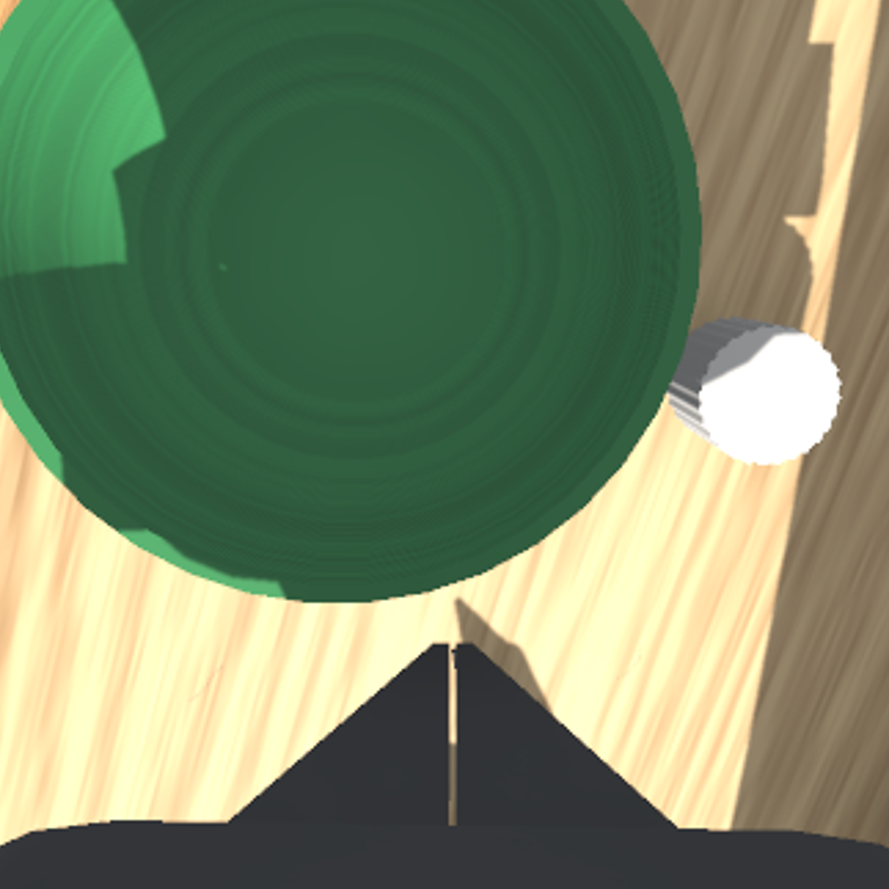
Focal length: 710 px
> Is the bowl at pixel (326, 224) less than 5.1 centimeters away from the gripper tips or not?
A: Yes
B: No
B
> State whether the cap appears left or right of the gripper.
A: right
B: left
A
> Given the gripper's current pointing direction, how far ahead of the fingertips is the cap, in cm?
0.6 centimeters
